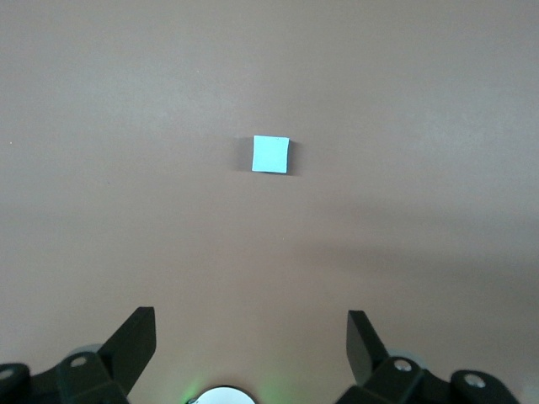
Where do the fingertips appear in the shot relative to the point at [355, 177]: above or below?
below
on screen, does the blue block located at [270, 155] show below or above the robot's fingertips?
above
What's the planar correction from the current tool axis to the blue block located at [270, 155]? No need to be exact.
right by 7 mm / up by 113 mm
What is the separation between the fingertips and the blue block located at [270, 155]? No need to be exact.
414 mm
